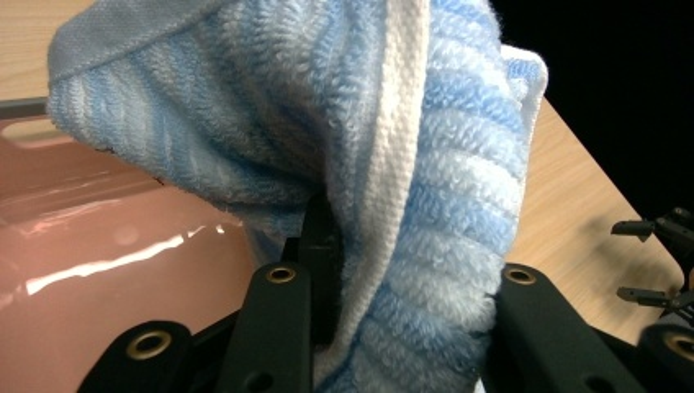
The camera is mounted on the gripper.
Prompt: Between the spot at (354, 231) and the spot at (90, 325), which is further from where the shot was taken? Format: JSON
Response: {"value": "spot at (90, 325)"}

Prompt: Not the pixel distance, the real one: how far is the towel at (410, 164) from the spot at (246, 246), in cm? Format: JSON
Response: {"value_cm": 25}

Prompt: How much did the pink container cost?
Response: Can't tell from the photo.

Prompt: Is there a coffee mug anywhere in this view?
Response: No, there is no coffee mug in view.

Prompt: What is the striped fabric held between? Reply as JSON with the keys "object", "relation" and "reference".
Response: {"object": "striped towel", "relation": "held between", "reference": "black gripper fingers"}

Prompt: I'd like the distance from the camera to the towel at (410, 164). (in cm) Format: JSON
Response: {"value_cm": 7}

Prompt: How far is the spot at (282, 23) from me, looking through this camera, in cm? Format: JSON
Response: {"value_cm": 7}

